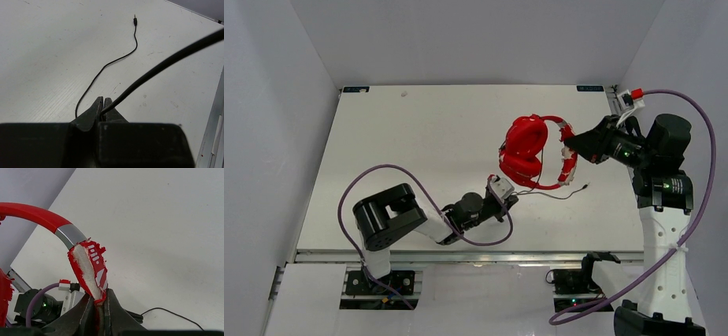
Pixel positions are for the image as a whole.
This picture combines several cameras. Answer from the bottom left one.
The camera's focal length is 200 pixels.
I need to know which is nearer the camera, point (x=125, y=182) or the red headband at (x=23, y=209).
red headband at (x=23, y=209)
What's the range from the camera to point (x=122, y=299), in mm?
534
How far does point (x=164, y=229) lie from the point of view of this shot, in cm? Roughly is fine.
57
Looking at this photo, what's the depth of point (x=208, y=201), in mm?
545
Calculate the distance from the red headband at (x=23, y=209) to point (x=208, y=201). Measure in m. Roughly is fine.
0.53
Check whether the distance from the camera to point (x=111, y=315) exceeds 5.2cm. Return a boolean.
True
